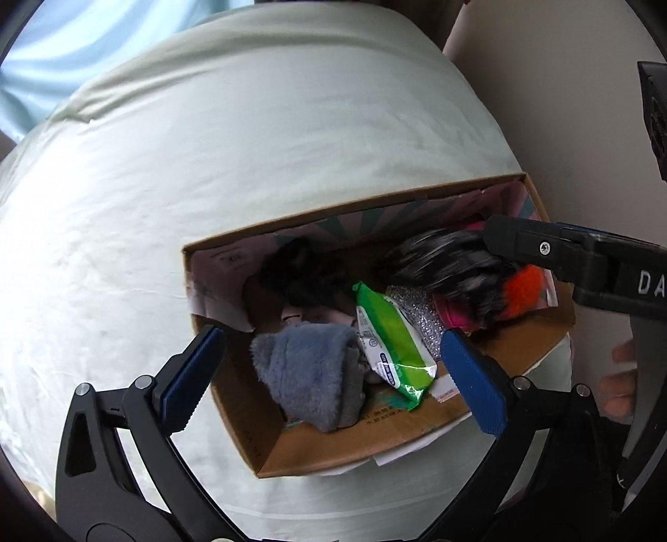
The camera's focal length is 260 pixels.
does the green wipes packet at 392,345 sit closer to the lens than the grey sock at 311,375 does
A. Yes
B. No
B
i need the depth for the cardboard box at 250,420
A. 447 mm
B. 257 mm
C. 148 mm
C
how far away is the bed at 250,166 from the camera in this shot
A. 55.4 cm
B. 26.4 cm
B
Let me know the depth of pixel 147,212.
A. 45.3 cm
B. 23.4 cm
B
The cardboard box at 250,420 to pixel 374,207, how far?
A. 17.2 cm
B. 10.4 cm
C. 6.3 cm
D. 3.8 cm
A
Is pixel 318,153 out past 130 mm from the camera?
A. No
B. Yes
B
